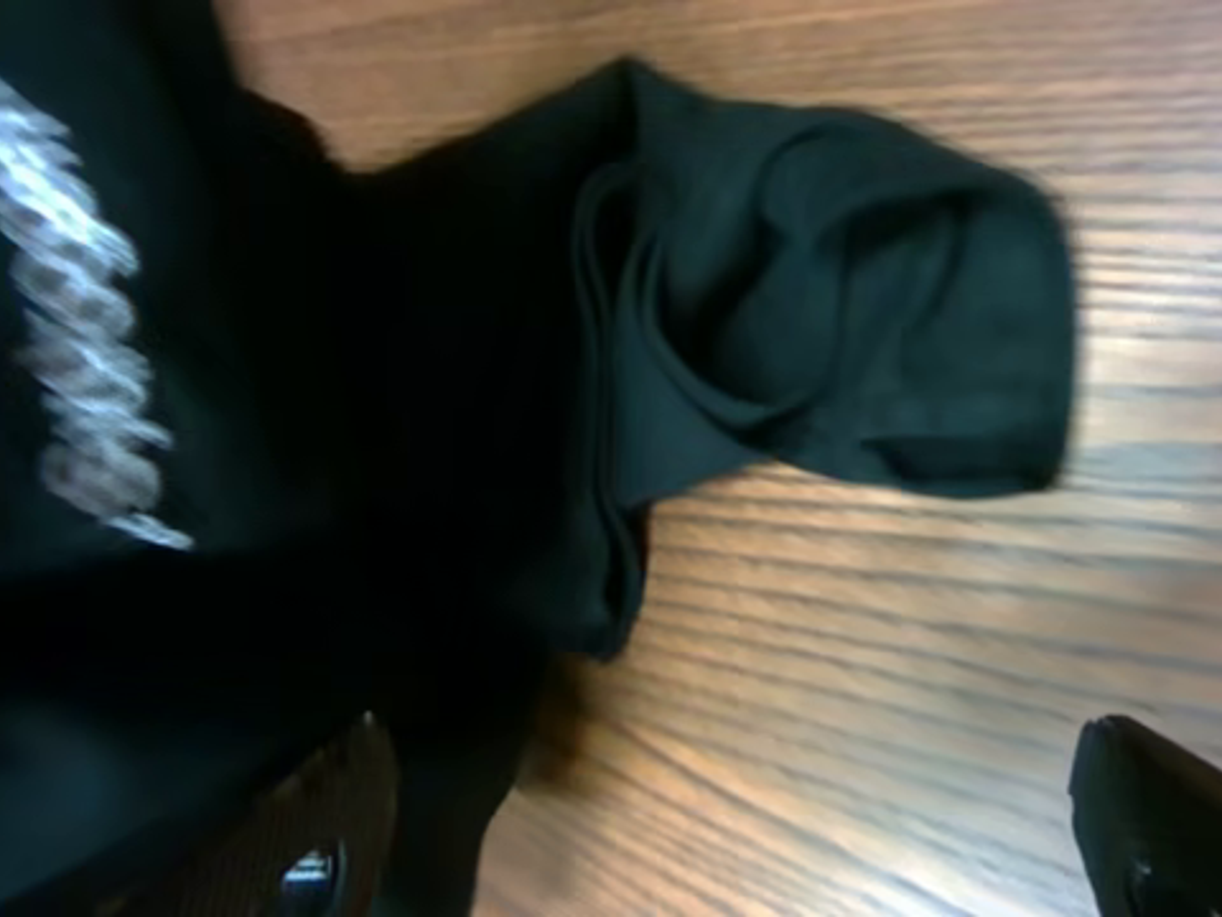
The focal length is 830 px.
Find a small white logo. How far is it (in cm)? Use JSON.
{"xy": [80, 253], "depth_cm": 12.7}
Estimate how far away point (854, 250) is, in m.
0.196
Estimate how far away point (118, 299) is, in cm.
13.0
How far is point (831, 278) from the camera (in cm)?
19.8
